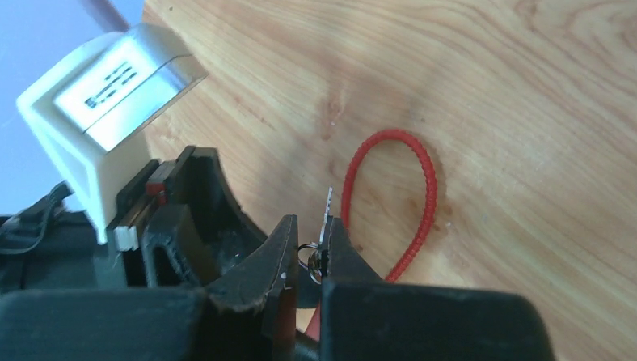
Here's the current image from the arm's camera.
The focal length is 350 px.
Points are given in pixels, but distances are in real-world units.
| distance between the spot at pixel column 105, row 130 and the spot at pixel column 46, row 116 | 0.02 m |
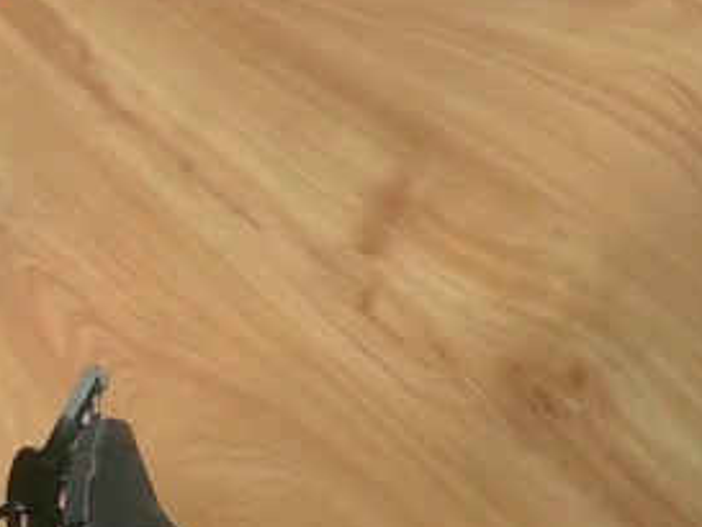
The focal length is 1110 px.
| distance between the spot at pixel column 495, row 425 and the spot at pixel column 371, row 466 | 0.04 m |
